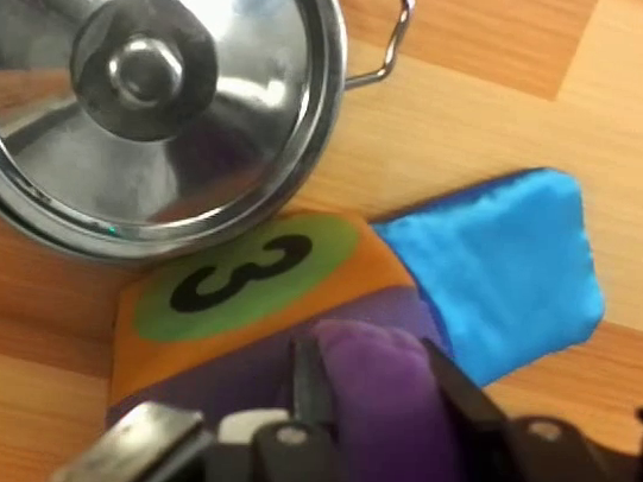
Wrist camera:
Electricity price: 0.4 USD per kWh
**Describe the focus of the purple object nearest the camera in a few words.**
Blurry and out of focus

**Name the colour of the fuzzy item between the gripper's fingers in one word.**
Purple

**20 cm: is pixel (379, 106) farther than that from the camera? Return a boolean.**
True

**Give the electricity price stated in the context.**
0.4 USD per kWh

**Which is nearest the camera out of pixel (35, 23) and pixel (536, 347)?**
Pixel (35, 23)

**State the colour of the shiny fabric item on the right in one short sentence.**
The shiny fabric item is bright blue.

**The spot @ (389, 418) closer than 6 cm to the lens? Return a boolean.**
False

